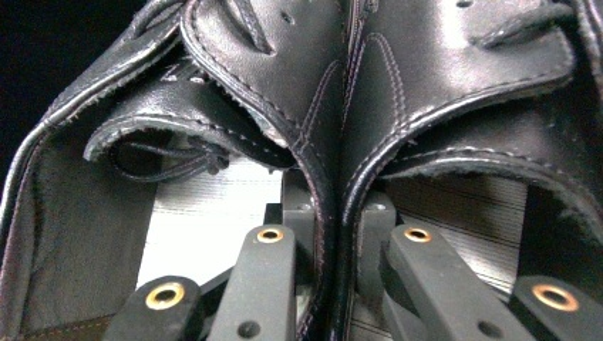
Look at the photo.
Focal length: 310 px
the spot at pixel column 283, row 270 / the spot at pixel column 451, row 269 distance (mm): 33
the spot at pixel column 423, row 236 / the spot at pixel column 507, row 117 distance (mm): 33
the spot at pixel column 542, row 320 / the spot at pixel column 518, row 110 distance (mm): 43
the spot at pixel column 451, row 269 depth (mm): 61
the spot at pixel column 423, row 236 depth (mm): 73
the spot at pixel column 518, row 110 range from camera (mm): 69
